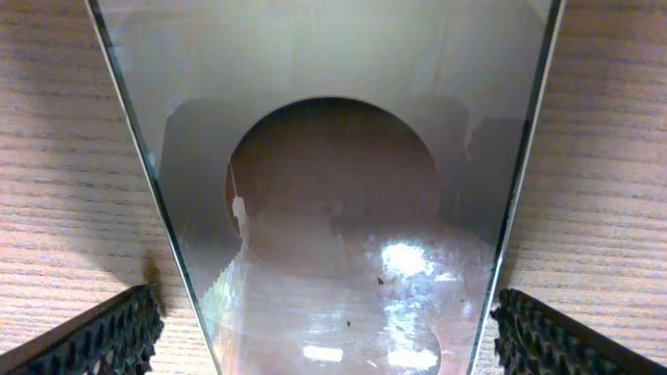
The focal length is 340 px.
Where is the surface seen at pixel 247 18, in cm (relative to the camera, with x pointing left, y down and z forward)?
(1.7, -3.3, 6.5)

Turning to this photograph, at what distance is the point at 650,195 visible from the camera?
0.269 feet

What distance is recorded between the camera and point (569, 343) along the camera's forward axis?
0.068 m

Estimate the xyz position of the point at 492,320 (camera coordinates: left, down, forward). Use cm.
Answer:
(-4.8, 4.0, 10.3)

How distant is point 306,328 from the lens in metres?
0.106

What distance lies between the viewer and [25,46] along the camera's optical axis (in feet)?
0.222

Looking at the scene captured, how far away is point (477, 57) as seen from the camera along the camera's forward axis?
0.222 ft

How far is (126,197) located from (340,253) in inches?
2.21

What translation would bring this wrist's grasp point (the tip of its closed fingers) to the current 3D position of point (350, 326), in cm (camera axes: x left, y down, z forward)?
(-0.5, 0.9, 1.0)

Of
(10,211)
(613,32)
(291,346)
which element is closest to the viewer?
(613,32)

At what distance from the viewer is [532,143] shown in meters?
0.076

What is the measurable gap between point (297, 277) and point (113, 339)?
0.045 m

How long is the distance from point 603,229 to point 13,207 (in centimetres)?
15.2

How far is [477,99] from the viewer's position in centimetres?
7.2

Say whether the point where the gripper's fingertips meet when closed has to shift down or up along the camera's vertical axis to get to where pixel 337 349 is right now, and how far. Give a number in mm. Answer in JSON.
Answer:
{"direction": "down", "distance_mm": 19}

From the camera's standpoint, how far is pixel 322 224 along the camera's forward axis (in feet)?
0.286

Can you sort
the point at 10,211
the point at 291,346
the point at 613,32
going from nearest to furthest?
1. the point at 613,32
2. the point at 10,211
3. the point at 291,346

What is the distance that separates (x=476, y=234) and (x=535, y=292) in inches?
1.15

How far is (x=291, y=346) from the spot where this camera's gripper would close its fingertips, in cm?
2.7

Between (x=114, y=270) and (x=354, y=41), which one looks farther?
(x=114, y=270)

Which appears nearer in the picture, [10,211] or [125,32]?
[125,32]

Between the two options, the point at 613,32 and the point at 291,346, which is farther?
the point at 291,346

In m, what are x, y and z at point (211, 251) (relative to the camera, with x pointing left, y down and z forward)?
(0.034, 0.017, 0.092)

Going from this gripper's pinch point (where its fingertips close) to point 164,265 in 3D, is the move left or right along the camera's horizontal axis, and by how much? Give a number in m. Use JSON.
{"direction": "left", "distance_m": 0.047}

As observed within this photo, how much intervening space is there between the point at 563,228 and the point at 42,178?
0.431ft

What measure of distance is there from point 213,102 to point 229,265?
45 mm

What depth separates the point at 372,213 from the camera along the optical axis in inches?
3.36
